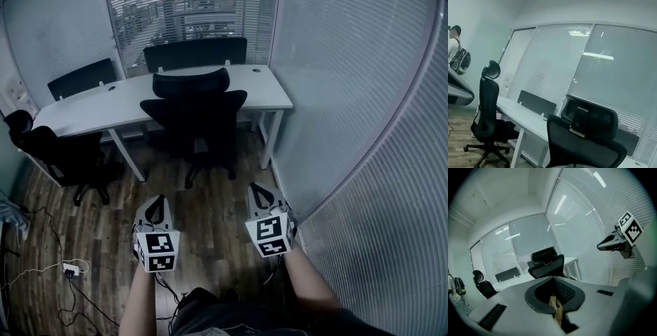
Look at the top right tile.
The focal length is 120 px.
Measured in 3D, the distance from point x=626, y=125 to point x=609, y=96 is 0.39 m.
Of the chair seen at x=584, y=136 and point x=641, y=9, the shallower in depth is the chair seen at x=584, y=136.
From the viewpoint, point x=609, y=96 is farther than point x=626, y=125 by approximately 0.22 m.
